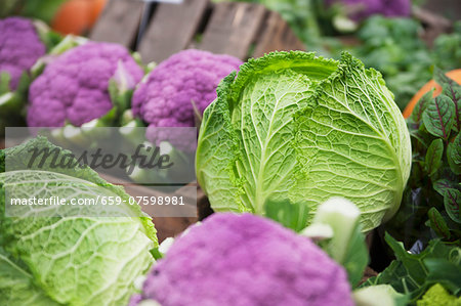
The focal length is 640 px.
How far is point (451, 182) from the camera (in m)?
0.63
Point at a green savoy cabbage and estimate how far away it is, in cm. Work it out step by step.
Pixel: (304, 137)
Endpoints: (200, 131), (409, 143)
Apparent size = √((409 − 200)² + (143 − 131)²) = 209 px
Actual size ≈ 20.1 cm
Distance from the camera = focal length × actual size ÷ apparent size = 640 × 20.1 ÷ 209 = 61.6 cm
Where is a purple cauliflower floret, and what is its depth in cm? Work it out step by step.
Pixel: (79, 84)
Endpoints: (27, 118), (129, 53)
Apparent size = √((129 − 27)² + (118 − 53)²) = 121 px
Actual size ≈ 16.0 cm
Distance from the camera = focal length × actual size ÷ apparent size = 640 × 16.0 ÷ 121 = 84.6 cm
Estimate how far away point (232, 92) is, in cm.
64.2
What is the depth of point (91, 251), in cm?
55.4
